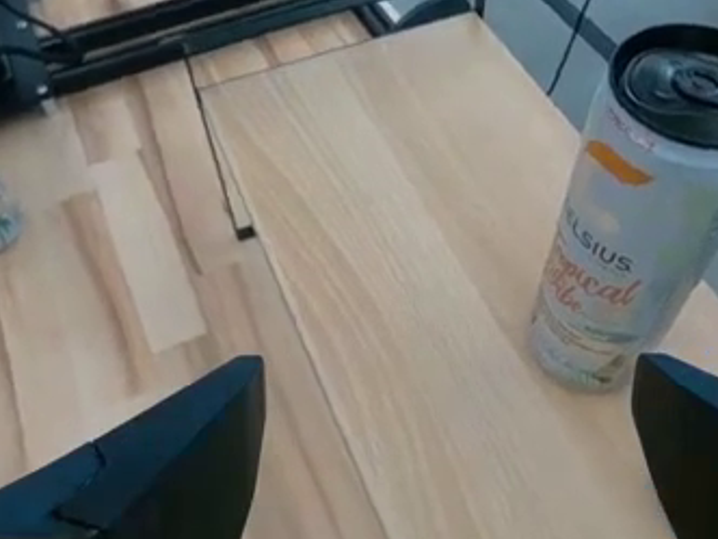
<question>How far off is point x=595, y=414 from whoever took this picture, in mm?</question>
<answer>308 mm from the camera.</answer>
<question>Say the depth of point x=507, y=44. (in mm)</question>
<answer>I'd say 1992 mm.</answer>
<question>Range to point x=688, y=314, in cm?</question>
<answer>About 33.5 cm from the camera.</answer>
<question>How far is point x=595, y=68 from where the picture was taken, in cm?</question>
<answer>Somewhere near 192.4 cm.</answer>
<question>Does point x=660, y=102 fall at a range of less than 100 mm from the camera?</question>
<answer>no</answer>
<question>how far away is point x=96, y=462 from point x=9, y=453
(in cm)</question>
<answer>Estimated: 45.3 cm.</answer>
